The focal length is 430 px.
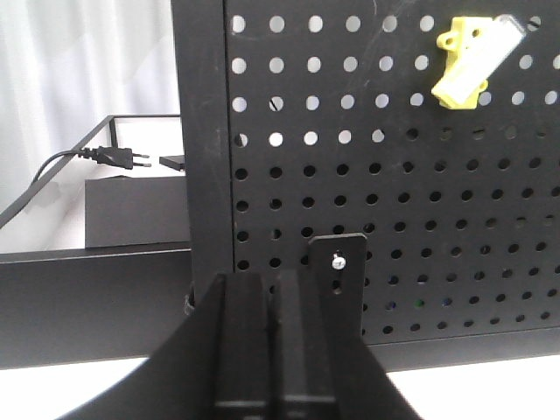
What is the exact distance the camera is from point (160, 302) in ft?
0.840

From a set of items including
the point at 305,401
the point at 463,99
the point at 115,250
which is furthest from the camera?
the point at 115,250

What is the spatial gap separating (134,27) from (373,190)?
2.413ft

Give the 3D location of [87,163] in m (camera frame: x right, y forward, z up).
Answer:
(-0.186, 0.445, 0.028)

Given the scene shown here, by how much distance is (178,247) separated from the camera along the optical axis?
24.9cm

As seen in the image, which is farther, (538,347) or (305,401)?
(538,347)

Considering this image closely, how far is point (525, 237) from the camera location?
23.0 centimetres

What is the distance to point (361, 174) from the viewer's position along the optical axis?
0.207 m

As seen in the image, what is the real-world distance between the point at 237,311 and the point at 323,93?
0.124 m

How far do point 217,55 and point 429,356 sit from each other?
206mm

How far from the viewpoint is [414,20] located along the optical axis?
18.3 centimetres

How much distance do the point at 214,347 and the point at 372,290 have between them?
0.556 feet

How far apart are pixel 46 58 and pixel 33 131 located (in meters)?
0.152

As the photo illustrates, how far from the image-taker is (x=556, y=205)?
22.4cm

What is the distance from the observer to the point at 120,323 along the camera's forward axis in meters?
0.258

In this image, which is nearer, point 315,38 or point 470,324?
point 315,38

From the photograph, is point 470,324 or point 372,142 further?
point 470,324

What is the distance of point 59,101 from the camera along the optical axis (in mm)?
854

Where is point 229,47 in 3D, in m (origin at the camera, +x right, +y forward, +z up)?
(-0.016, 0.177, 0.059)

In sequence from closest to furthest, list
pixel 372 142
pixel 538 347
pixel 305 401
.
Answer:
pixel 305 401
pixel 372 142
pixel 538 347

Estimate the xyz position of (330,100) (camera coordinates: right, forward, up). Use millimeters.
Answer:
(27, 191, 40)

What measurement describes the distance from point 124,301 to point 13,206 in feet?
0.381

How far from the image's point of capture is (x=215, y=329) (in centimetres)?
8.3
